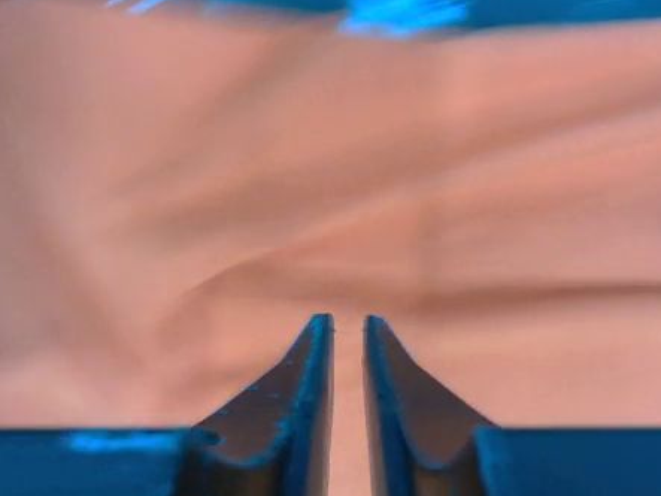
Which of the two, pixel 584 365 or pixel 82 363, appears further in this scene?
pixel 82 363

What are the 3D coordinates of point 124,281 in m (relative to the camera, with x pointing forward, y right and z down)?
(0.239, -0.083, 0.014)

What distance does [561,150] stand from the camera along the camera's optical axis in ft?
0.716

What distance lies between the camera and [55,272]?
0.246 metres

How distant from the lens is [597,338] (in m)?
0.224

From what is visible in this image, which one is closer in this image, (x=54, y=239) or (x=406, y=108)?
(x=406, y=108)

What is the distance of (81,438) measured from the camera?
0.113 ft

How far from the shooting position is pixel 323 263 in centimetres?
23.4

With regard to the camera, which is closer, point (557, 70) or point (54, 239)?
point (557, 70)

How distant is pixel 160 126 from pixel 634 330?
201 mm

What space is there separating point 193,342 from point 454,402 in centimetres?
17.1

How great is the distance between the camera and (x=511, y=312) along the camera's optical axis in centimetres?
22.7

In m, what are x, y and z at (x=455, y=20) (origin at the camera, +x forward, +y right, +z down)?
(0.219, 0.047, -0.086)

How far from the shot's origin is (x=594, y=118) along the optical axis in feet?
0.707

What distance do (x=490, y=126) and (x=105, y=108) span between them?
15.1cm

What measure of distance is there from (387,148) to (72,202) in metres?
0.130

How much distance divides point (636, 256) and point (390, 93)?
0.371 feet

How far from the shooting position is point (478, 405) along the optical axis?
0.762 feet

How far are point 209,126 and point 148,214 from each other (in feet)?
0.140

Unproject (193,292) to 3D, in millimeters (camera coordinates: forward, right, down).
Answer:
(240, -56, 18)

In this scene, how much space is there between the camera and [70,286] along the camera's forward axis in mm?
245
